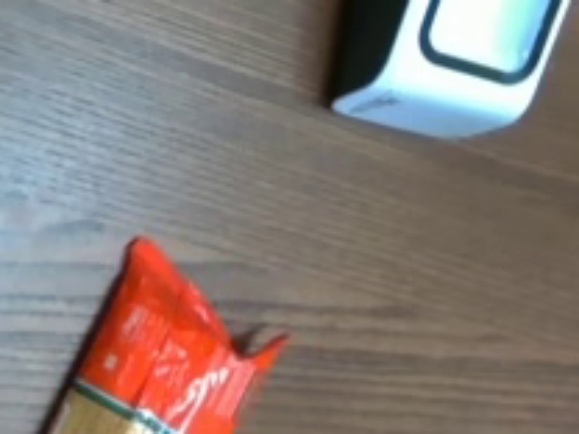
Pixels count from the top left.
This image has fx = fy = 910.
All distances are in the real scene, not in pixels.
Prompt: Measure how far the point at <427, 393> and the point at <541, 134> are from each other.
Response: 17 centimeters

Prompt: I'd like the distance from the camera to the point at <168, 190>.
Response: 44 centimeters

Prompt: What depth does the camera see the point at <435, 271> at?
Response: 53 centimeters

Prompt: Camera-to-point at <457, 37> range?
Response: 44 centimeters

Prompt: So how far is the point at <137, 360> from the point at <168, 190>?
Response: 9 centimeters

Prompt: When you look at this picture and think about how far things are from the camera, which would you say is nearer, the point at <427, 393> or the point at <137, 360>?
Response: the point at <137, 360>

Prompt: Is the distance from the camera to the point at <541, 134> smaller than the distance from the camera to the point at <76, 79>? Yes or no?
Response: no

